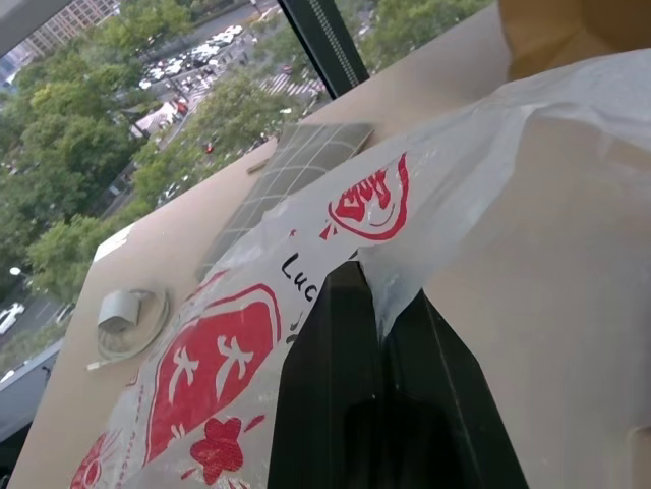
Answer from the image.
In camera coordinates, the point at (261, 193) has a depth of 44 cm.
The z-distance from the camera to the point at (170, 297) is 44 cm.
Looking at the point at (239, 347) and the point at (328, 139), the one further back is the point at (328, 139).
The range from the camera to the point at (276, 309) is 13 cm.
The camera's distance to the point at (305, 285) comes out to 13 cm.
